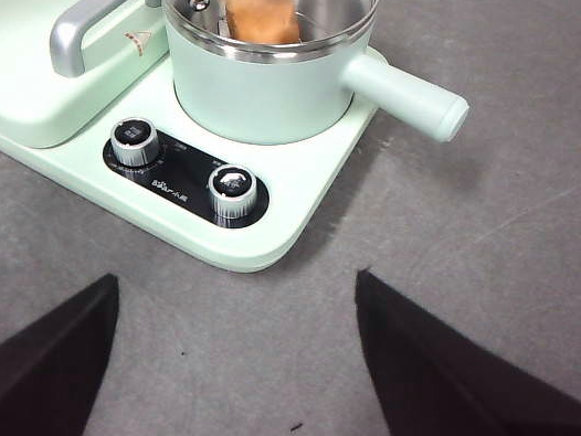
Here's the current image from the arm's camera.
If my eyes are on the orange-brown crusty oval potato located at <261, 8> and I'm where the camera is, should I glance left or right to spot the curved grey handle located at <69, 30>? left
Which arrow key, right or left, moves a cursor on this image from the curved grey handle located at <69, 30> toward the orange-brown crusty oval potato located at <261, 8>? right
